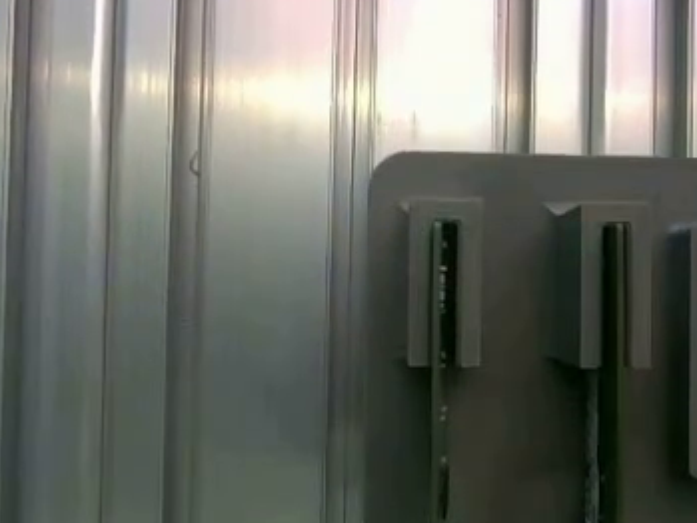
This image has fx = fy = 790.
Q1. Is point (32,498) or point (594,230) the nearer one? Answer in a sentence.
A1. In the depth comparison of point (32,498) and point (594,230), the closer one is point (594,230).

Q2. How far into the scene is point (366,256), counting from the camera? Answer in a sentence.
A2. The range from the camera to point (366,256) is 19 cm.

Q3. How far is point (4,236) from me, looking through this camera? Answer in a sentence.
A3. Measured from the camera, point (4,236) is 20 cm away.

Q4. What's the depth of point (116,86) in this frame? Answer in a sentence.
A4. The z-distance from the camera to point (116,86) is 20 cm.

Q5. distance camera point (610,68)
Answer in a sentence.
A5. Point (610,68) appears at a camera distance of 20 cm.

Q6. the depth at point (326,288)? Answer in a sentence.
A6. The depth at point (326,288) is 19 cm.

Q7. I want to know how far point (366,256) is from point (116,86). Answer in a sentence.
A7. The real-world distance between point (366,256) and point (116,86) is approximately 7 cm.

